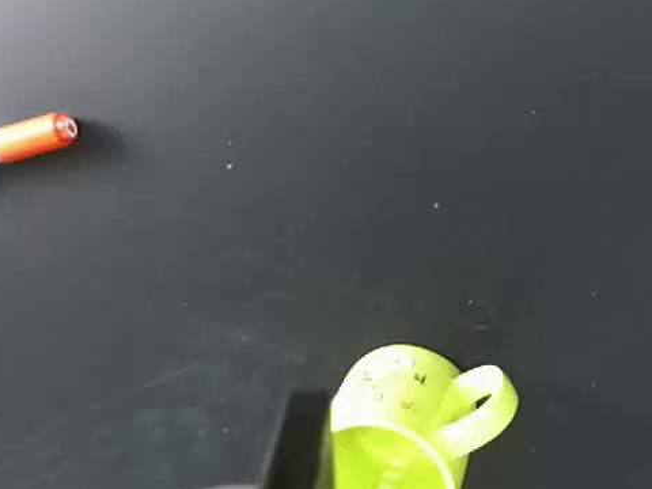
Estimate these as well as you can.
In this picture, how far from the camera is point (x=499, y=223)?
~0.55 meters
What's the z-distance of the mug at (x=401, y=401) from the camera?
~0.52 meters
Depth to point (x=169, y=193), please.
~0.60 meters
